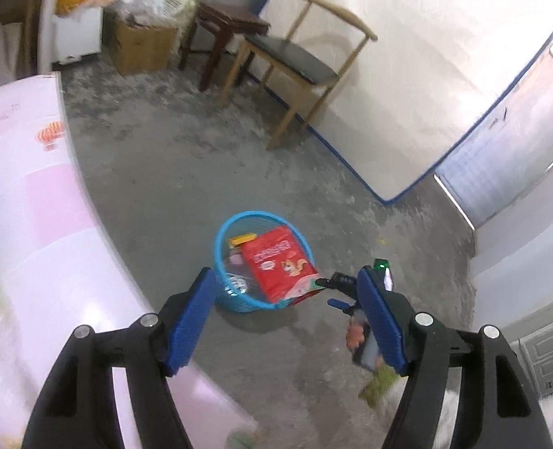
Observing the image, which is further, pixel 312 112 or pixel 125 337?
pixel 312 112

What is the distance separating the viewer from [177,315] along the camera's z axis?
0.274 feet

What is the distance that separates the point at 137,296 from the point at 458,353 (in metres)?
0.222

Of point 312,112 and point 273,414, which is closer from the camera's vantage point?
point 273,414

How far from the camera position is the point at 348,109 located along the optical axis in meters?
1.200

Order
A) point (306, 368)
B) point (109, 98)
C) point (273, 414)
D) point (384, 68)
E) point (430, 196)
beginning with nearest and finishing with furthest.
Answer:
point (273, 414)
point (306, 368)
point (109, 98)
point (384, 68)
point (430, 196)

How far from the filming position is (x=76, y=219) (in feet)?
0.603

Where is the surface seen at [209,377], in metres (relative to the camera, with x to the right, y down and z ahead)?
(-0.177, 0.401, 0.550)

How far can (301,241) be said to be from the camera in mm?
640

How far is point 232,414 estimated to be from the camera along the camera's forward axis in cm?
16.3

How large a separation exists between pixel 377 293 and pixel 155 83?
1377mm

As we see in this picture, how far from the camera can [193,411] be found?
150 mm

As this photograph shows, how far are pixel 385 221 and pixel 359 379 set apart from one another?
82.7cm

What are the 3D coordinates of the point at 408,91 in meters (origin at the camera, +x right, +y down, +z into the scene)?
(0.651, -0.649, 0.983)

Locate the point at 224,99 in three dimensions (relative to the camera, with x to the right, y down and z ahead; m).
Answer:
(-0.257, -0.603, 1.094)

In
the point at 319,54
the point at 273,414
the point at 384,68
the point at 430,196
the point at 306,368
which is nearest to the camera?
the point at 273,414

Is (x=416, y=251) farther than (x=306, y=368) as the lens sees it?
Yes

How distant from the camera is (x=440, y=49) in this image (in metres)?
0.789

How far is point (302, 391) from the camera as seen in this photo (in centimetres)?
62.2

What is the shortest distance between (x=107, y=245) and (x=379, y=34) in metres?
1.398

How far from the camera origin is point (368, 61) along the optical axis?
1.024 m

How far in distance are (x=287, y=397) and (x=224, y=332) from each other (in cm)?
26.7

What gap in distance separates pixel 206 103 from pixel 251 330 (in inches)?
41.18
